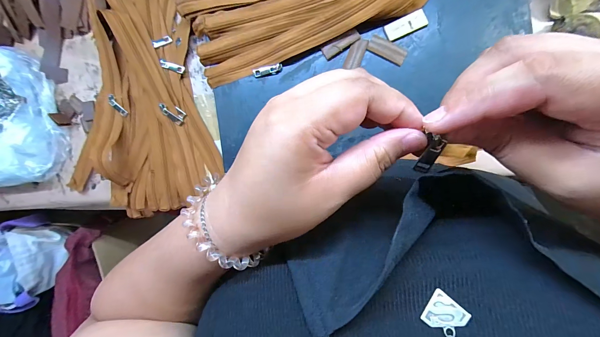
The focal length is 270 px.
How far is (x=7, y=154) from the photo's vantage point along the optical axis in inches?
15.53

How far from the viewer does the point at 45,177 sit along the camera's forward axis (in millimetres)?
431

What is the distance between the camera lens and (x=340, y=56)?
13.73 inches

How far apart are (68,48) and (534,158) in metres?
0.60

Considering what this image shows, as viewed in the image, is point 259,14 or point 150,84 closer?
point 259,14

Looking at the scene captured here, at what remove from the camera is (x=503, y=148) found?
0.13 metres

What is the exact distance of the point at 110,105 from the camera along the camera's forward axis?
41.2 centimetres

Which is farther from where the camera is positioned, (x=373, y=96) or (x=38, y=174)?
(x=38, y=174)

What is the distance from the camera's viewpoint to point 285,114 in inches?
5.26

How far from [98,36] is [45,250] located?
0.46m

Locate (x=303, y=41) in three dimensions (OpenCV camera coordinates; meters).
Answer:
(0.004, -0.163, 0.344)

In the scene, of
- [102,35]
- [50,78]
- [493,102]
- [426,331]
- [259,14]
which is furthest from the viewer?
[50,78]

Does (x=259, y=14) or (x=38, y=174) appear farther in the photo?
(x=38, y=174)

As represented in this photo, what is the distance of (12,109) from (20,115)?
1.3 cm

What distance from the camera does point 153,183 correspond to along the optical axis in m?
0.41

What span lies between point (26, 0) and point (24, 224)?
396 millimetres

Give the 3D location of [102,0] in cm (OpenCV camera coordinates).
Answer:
(-27.9, -23.7, 37.8)

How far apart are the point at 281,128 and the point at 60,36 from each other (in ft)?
1.67

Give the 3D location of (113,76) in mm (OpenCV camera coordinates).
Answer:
(-283, -139, 407)

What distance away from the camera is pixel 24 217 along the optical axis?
1.683ft

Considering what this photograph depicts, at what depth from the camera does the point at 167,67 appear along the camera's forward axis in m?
0.39

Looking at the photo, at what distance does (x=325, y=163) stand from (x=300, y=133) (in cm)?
2.8

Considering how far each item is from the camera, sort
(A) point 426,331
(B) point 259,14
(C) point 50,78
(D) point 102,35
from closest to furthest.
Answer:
(A) point 426,331
(B) point 259,14
(D) point 102,35
(C) point 50,78
